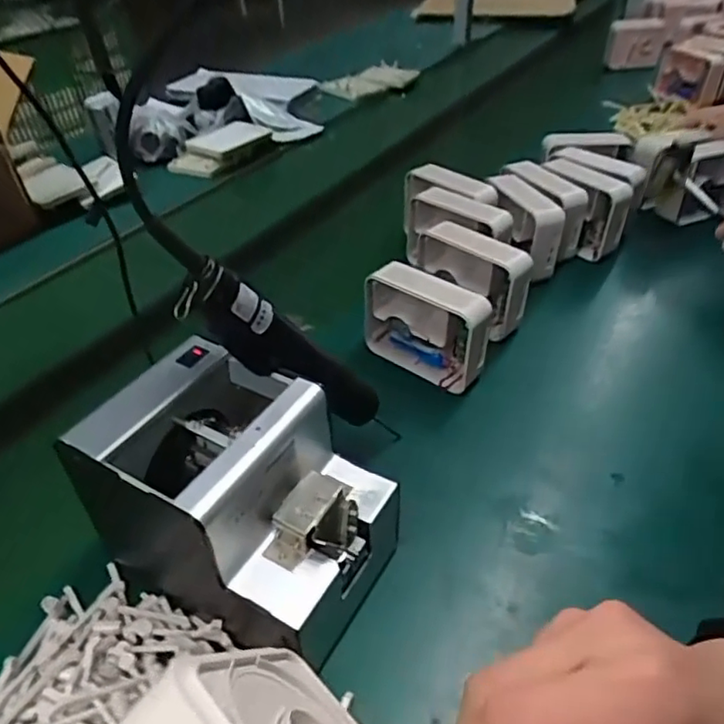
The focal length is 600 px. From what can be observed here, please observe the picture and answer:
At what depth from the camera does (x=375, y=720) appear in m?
0.38

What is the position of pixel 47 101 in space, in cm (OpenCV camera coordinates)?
(-88.3, -73.1, 168.4)

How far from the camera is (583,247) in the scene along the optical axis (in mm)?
797

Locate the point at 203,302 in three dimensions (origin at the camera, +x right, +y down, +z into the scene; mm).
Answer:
(-97, -36, 367)

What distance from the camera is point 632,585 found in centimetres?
44.4

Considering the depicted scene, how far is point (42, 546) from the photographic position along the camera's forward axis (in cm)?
46.7

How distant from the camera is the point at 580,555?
46.3 cm

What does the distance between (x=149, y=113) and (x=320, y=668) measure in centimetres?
98.6

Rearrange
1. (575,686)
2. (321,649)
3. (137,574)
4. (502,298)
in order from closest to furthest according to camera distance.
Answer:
(575,686) < (321,649) < (137,574) < (502,298)

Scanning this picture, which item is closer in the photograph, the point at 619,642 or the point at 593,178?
the point at 619,642

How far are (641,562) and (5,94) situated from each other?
0.98 meters

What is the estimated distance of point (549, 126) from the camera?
6.635 feet

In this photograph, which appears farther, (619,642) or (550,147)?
(550,147)

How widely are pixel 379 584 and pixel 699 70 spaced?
1.28 meters

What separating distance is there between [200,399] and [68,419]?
14.4 cm

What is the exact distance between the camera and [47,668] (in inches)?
15.24

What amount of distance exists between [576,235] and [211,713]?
725 millimetres

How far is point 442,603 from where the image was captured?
0.44 meters

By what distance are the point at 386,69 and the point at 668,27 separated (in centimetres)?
75.9

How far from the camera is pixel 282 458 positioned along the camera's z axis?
38.6 cm

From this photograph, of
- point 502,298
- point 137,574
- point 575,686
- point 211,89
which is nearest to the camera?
point 575,686

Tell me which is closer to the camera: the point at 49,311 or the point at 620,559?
the point at 620,559

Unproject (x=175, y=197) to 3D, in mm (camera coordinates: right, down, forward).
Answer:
(-341, -301, 1097)
